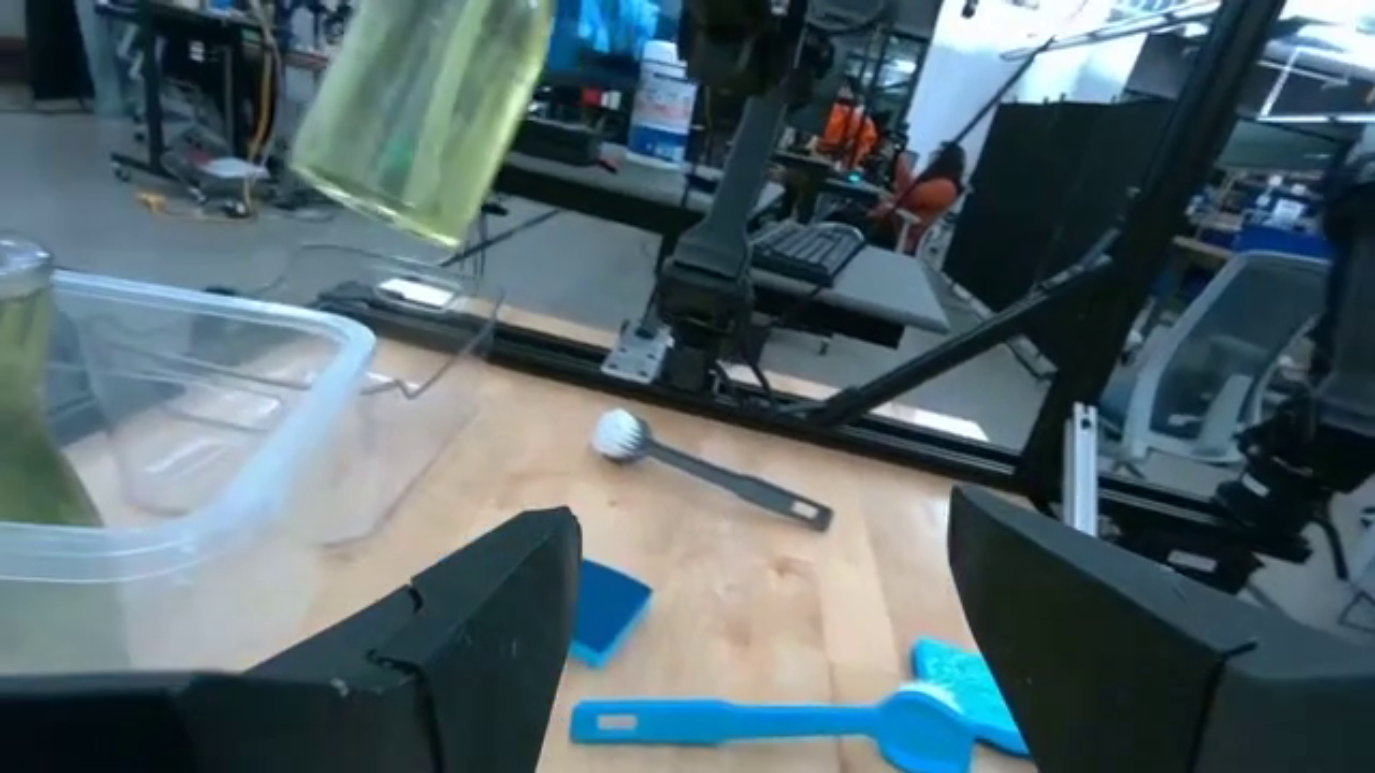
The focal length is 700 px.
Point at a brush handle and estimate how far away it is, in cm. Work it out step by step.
Pixel: (675, 722)
Endpoints: (572, 722), (877, 722)
Size in pixels = 877 − 572 = 305 px
Actual size ≈ 15.2 cm
Distance = focal length × actual size ÷ size in pixels = 700 × 15.2 ÷ 305 = 34.9 cm
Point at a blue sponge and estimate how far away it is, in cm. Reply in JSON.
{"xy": [613, 593], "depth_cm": 40.0}
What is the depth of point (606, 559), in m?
0.451
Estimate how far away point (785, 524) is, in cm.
53.8
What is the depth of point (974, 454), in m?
0.715
